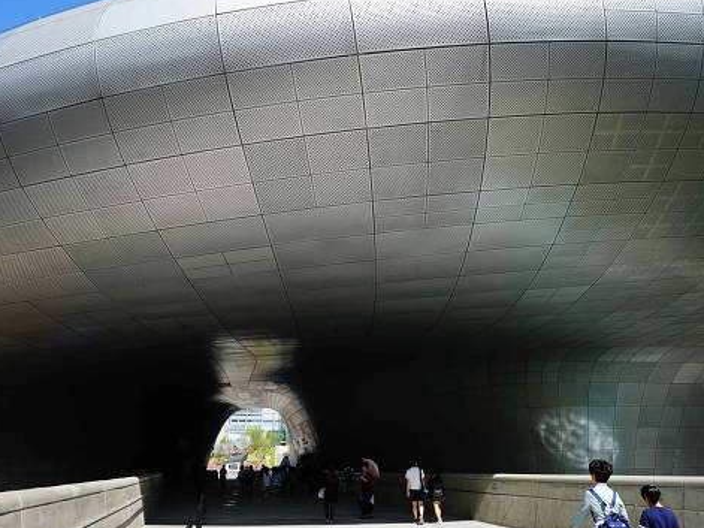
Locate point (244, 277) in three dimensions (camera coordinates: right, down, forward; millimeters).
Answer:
(-2401, 297, 17062)

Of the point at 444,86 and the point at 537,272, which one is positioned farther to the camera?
the point at 537,272

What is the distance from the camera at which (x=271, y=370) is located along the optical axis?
91.5ft

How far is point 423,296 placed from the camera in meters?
18.3

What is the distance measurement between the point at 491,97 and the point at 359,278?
18.2 feet

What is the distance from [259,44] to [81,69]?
3386 mm

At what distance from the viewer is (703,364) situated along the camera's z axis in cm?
2206

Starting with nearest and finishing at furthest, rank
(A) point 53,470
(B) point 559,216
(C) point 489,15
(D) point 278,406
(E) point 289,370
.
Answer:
1. (C) point 489,15
2. (B) point 559,216
3. (E) point 289,370
4. (A) point 53,470
5. (D) point 278,406

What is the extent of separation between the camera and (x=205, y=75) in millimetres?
13336

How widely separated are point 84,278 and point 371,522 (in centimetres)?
891

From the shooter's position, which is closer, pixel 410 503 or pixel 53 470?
pixel 410 503

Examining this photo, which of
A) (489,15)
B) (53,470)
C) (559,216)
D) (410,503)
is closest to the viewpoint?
(489,15)

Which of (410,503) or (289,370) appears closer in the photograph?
(410,503)

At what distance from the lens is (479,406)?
2408 cm

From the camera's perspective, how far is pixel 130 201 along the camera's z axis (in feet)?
49.3

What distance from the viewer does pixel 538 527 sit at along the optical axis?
14649mm

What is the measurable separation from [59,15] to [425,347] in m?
13.1

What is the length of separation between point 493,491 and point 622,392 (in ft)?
23.0

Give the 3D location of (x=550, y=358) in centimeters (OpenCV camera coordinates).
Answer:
(571, 270, 2201)

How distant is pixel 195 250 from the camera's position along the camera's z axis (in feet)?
52.5

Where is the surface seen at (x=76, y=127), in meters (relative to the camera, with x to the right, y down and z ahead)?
(-5.09, -2.52, 14.09)

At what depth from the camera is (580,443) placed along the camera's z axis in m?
22.5

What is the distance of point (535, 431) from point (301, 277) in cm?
1014
